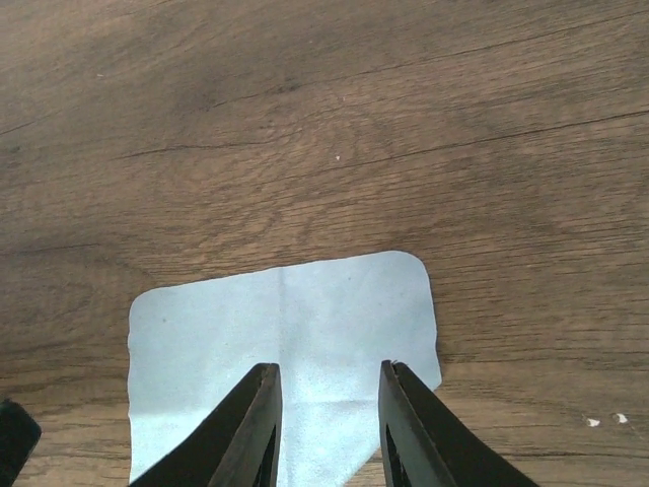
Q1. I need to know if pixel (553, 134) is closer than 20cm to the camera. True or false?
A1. true

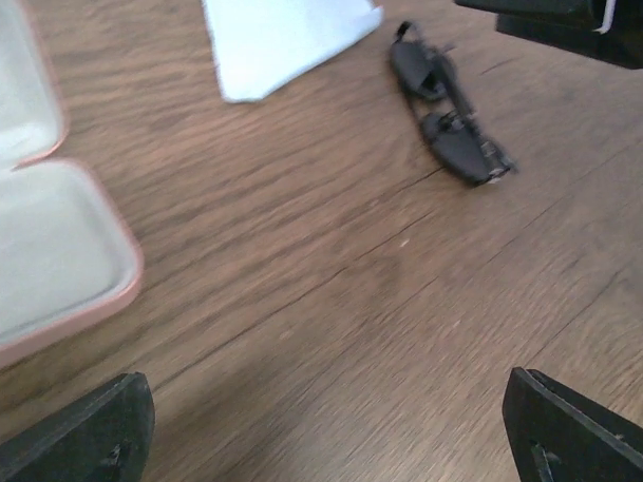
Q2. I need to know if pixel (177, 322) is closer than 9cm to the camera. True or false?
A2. false

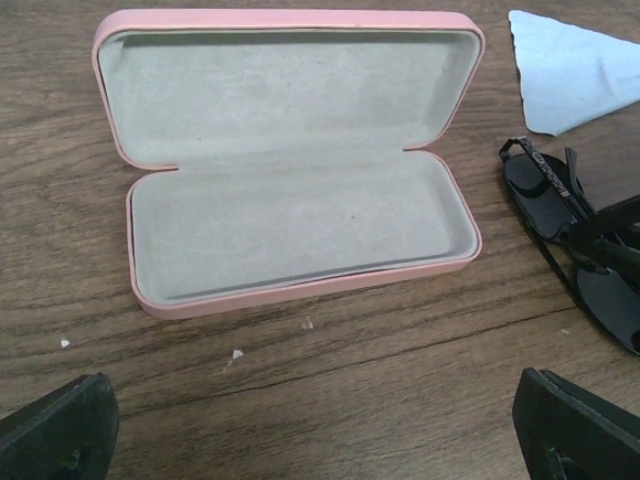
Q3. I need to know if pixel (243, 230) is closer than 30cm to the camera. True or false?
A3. true

